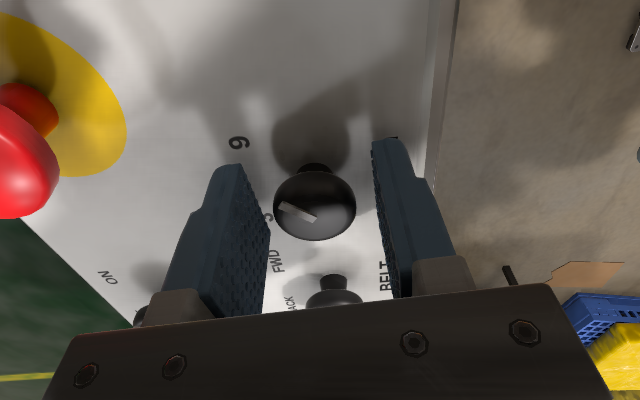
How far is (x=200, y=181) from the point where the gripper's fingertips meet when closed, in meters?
0.05

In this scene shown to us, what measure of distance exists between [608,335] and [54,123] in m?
2.24

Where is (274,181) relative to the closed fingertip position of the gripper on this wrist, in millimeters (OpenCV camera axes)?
(-16, -4, 9)

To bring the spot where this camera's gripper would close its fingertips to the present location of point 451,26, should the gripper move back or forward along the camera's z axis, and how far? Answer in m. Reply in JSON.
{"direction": "forward", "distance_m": 0.027}

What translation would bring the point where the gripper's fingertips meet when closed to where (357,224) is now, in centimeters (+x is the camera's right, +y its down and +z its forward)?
(1.9, 1.4, 2.8)

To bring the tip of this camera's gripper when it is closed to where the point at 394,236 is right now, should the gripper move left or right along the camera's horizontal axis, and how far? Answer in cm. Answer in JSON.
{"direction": "right", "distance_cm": 2.0}

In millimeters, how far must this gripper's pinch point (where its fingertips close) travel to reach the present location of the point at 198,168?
46

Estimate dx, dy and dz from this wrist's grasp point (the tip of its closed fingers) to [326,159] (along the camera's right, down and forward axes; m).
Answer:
(0.004, -0.012, 0.002)

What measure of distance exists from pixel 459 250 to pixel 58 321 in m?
1.44

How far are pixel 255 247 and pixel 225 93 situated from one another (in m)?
0.05

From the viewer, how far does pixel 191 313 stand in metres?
0.08

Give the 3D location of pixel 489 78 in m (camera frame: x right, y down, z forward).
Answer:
(0.469, -0.336, 0.970)

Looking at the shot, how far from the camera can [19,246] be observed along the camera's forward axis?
0.856 ft

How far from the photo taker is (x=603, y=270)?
63.37 inches

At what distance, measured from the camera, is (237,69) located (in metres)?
0.11

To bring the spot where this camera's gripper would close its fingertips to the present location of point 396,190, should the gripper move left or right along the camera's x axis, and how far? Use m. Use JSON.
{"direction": "right", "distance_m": 0.023}

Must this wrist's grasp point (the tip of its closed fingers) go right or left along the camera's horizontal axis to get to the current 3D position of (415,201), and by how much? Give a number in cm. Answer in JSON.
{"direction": "right", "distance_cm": 2.7}

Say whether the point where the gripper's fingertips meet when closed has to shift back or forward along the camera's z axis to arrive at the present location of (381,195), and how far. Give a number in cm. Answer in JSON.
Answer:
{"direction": "back", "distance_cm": 2.8}

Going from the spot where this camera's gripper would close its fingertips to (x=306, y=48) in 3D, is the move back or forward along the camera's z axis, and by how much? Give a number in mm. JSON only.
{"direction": "back", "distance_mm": 26}

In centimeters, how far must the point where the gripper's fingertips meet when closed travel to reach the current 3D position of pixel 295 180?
1.6
